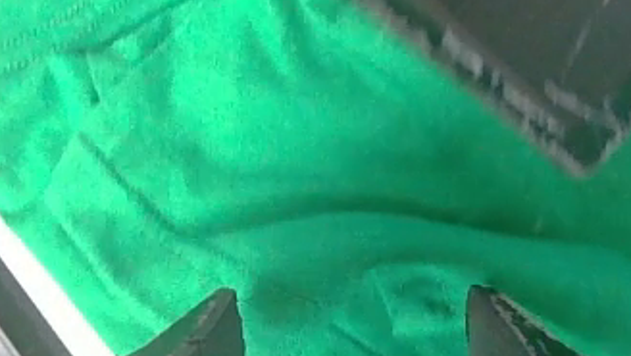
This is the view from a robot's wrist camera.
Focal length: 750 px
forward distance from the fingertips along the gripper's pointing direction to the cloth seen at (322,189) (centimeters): 5.3
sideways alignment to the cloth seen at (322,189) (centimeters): left 1.0
